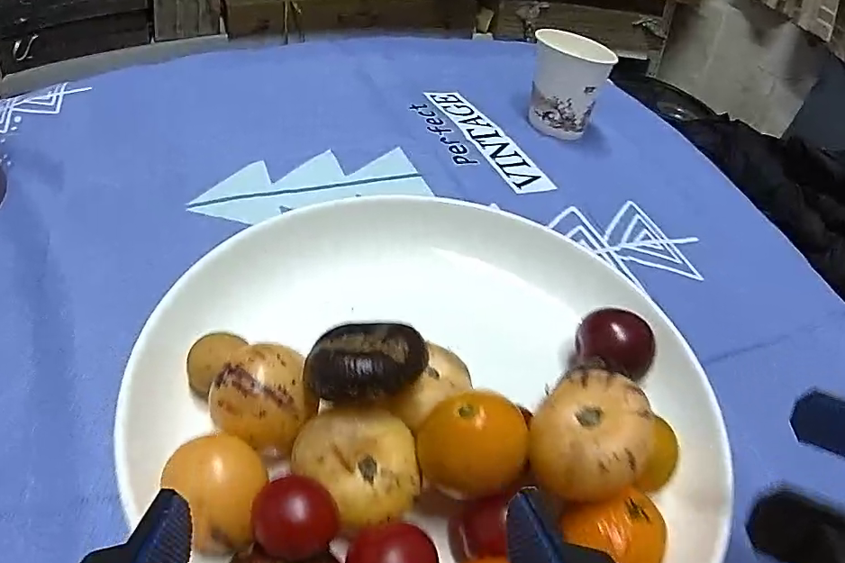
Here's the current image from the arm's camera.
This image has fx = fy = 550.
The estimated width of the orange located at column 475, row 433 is 4 centimetres.
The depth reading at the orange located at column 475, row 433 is 17 centimetres.
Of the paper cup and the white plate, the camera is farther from the paper cup.
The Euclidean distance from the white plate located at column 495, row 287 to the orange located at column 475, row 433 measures 14 centimetres.
